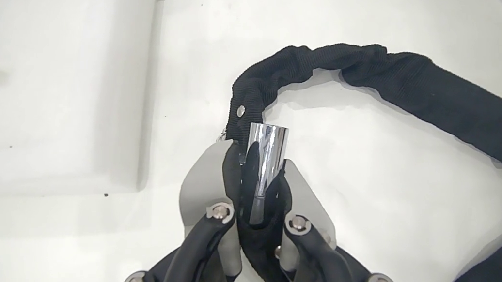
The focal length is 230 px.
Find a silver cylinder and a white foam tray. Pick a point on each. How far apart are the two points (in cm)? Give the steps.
Silver cylinder: pixel (264, 160), depth: about 10.7 cm
White foam tray: pixel (57, 39), depth: about 12.7 cm
Gap across the image: about 14.1 cm
Depth gap = 12.7 - 10.7 = 2.0 cm
Total distance = sqrt(gap across the image^2 + depth gap^2) = sqrt(14.1^2 + 2.0^2) = 14.2 cm
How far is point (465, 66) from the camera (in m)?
0.165
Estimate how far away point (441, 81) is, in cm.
13.3
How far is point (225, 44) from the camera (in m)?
0.171
